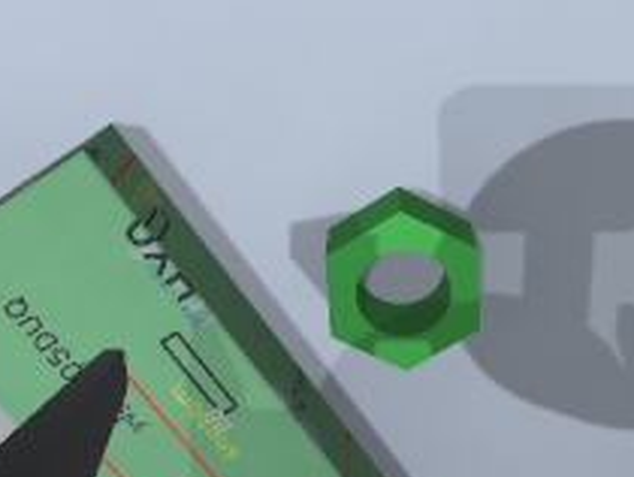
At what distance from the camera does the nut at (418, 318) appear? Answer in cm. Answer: 25.2 centimetres
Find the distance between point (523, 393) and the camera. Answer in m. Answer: 0.271 metres
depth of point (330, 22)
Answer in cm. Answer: 23.7 centimetres
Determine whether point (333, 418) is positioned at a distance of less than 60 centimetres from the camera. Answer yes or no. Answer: Yes
